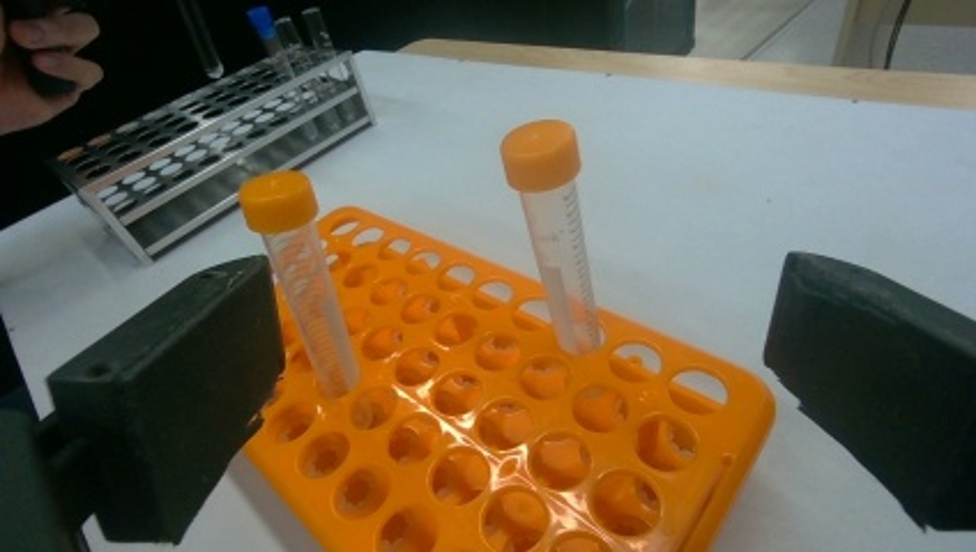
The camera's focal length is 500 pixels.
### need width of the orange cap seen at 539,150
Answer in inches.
0.8 inches

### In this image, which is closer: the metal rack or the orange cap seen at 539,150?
the orange cap

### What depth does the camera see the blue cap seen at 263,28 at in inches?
15.8 inches

